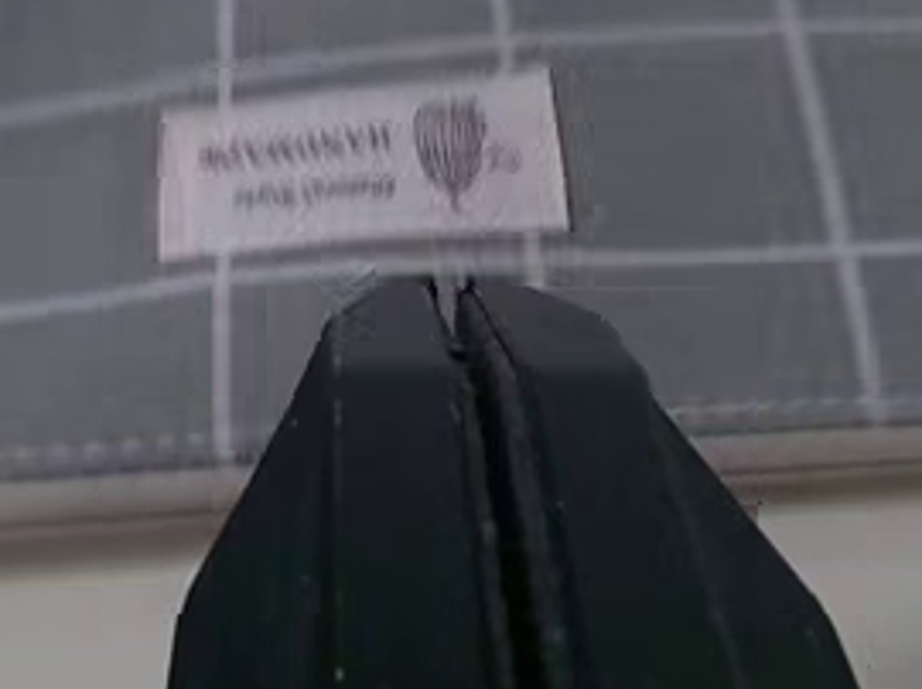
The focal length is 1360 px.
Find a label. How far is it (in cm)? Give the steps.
Pixel: (356, 175)
Edges: (159, 179), (561, 150)
Span in pixels = sqrt((561 - 159)^2 + (179 - 150)^2) = 403 px
True span ≈ 5.5 cm
Depth = focal length * true span / span in pixels = 1360 * 5.5 / 403 = 18.6 cm
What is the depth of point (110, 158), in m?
0.19
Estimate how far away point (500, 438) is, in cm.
7.4
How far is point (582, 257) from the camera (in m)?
0.17
